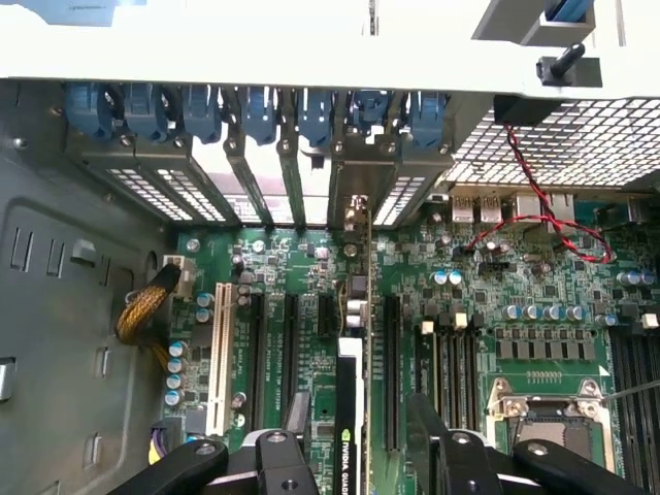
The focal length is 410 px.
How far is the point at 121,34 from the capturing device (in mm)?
117

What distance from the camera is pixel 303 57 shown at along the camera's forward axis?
0.383 ft

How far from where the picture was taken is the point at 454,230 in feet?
0.862

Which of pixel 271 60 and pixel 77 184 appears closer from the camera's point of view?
pixel 271 60

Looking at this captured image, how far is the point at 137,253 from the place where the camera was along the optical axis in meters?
0.220

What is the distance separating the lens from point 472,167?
0.693 feet

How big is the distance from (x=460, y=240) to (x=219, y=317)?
158 millimetres

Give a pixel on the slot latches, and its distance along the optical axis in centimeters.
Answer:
(257, 113), 14.0 centimeters

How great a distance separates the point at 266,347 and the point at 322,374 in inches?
1.49

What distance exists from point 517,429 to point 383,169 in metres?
0.181

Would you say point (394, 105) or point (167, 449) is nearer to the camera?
point (394, 105)

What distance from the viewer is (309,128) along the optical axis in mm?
144

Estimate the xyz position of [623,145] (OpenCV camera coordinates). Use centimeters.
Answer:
(13.3, -4.8, 18.1)

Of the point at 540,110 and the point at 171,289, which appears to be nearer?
the point at 540,110

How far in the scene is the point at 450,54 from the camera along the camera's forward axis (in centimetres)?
11.8

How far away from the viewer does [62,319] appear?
6.21 inches

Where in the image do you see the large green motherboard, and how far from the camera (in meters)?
(496, 290), 0.258 meters

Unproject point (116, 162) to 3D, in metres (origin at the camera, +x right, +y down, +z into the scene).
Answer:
(-0.085, -0.036, 0.160)

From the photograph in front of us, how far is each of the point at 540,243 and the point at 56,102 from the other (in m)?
0.270

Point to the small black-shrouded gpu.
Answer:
[353,414]
